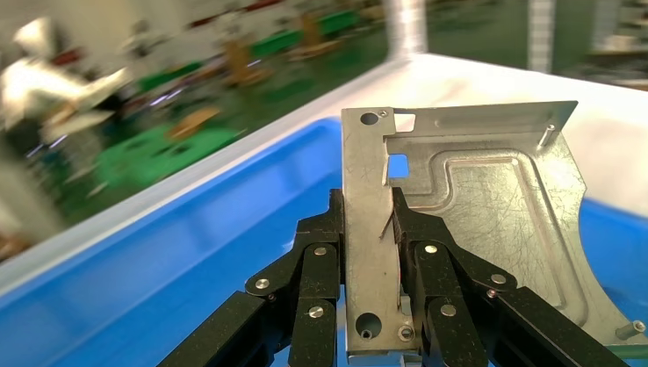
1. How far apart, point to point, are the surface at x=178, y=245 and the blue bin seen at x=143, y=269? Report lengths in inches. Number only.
1.5
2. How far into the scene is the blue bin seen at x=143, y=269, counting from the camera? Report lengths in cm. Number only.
36.3
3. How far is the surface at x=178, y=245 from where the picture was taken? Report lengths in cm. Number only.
38.2
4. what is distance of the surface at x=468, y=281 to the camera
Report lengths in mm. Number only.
108
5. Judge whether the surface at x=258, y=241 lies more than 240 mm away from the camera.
yes
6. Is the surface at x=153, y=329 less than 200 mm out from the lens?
no
